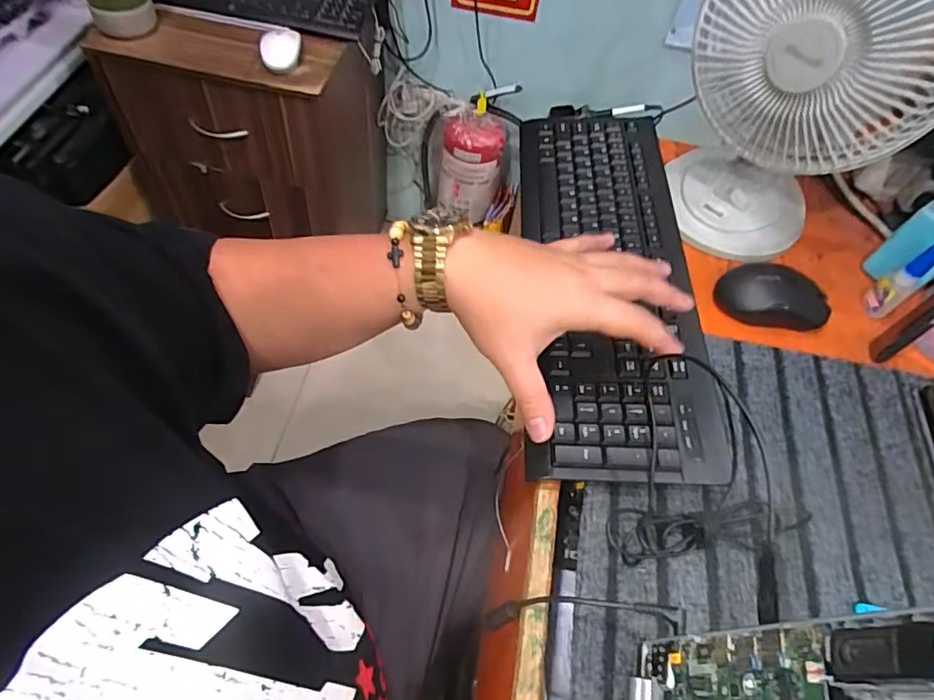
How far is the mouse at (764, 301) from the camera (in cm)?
49.8
